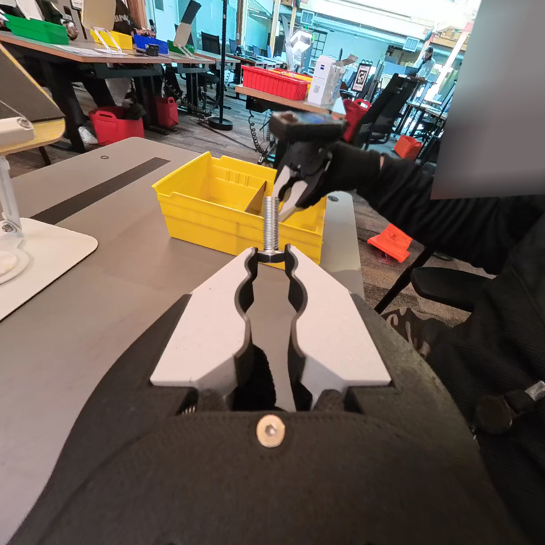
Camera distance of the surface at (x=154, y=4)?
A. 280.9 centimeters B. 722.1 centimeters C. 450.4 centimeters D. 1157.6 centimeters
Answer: C
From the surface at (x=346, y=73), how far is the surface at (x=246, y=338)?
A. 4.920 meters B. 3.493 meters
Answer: A
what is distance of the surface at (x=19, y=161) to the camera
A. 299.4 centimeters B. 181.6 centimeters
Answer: B
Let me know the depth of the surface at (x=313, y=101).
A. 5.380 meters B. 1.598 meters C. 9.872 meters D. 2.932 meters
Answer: B
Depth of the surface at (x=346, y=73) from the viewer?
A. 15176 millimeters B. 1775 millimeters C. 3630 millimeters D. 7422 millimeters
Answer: C
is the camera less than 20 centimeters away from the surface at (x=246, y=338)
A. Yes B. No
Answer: A
